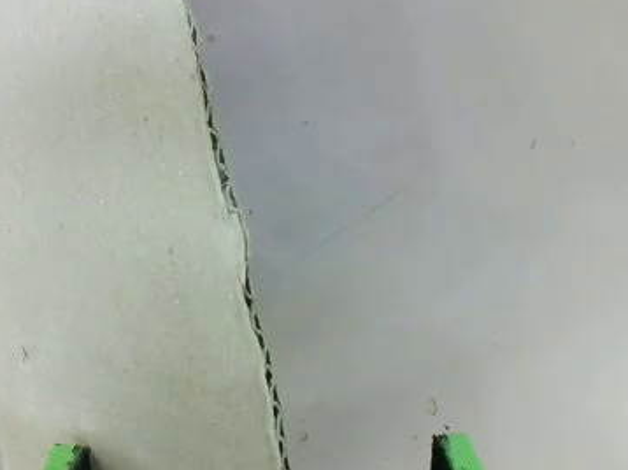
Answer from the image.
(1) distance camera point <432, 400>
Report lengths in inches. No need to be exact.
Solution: Somewhere near 14 in.
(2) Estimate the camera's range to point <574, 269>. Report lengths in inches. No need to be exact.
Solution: It's about 15 in away.
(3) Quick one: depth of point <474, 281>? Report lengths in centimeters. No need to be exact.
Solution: Depth: 35 cm.
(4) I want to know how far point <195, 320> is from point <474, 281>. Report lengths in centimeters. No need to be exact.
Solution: I'd say 27 cm.
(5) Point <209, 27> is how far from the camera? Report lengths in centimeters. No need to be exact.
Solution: That's 29 cm.
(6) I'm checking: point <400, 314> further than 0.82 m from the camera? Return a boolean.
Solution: false
